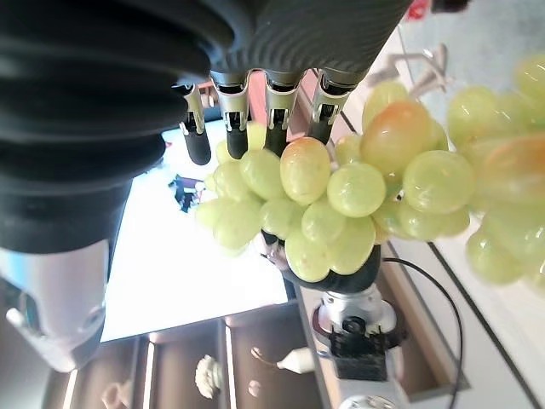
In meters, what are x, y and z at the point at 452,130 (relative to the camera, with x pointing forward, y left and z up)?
(0.132, -0.093, 0.043)

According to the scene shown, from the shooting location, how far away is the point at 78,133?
47 mm

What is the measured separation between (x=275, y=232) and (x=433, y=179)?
7.1 cm

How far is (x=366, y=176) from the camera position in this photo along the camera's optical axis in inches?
4.18

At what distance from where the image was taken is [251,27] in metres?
0.066

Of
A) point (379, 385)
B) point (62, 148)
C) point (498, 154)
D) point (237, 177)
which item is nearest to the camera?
point (62, 148)

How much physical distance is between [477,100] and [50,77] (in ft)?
0.524

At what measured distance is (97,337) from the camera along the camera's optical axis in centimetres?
8.8

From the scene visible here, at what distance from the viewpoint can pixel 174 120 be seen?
2.51 inches

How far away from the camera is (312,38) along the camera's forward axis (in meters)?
0.072

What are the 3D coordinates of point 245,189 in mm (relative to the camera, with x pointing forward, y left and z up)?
(131, 7, 14)

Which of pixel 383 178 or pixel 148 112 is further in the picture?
pixel 383 178

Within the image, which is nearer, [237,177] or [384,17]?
[384,17]

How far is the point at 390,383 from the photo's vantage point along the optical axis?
231 millimetres

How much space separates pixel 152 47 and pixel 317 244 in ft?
0.312

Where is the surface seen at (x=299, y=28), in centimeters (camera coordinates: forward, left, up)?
(6.9, -1.0, 4.8)

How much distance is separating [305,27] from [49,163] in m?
0.065

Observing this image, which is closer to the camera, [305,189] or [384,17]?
[384,17]

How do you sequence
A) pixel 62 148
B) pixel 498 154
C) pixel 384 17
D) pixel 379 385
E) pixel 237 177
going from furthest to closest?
pixel 379 385 > pixel 237 177 > pixel 498 154 > pixel 384 17 > pixel 62 148

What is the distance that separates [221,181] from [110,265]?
7.2 centimetres

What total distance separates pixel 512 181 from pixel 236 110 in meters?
0.114

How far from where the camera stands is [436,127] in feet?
0.418

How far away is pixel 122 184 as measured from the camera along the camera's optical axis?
0.200 ft
